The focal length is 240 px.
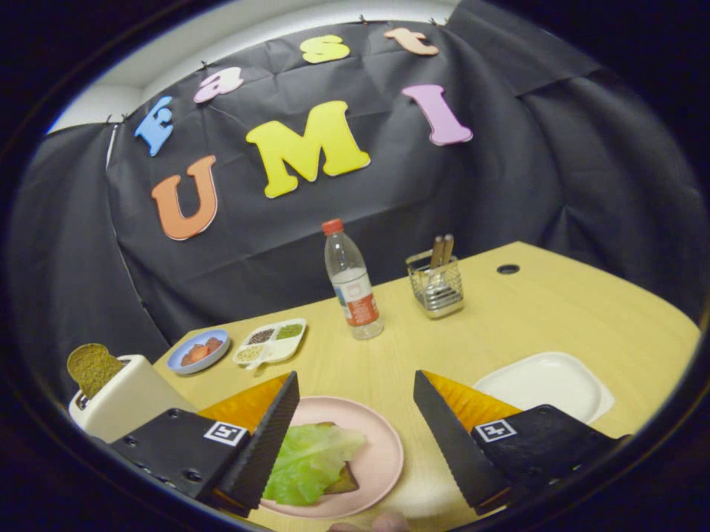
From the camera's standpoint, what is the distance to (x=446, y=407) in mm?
87

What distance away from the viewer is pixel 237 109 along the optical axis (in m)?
0.609

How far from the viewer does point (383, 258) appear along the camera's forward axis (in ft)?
2.531

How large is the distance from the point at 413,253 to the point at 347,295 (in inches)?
17.78

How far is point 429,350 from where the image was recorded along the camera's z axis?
1.065 feet

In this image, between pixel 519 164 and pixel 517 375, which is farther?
pixel 519 164

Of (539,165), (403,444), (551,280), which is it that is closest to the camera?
(403,444)

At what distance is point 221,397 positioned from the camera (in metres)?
0.319

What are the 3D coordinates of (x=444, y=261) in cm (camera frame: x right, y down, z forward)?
(14.0, -0.8, 35.5)

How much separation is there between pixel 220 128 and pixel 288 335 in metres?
0.857

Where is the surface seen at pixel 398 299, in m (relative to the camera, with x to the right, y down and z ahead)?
(0.096, 0.086, 0.520)

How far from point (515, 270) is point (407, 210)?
15.80 inches

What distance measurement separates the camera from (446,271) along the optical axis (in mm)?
370

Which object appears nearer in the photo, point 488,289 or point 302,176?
point 488,289

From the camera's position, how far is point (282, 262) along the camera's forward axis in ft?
2.501

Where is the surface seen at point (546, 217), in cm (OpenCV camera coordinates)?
(72.2, -21.6, 66.6)

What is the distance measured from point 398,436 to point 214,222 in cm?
84.7

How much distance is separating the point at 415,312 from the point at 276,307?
1.745 ft

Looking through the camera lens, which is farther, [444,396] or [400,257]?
[400,257]

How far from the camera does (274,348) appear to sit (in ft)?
1.442

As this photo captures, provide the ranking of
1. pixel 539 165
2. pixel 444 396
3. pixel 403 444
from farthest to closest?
pixel 539 165 > pixel 403 444 > pixel 444 396

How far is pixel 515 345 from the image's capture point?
25.9 centimetres

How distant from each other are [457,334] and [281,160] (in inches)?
29.55
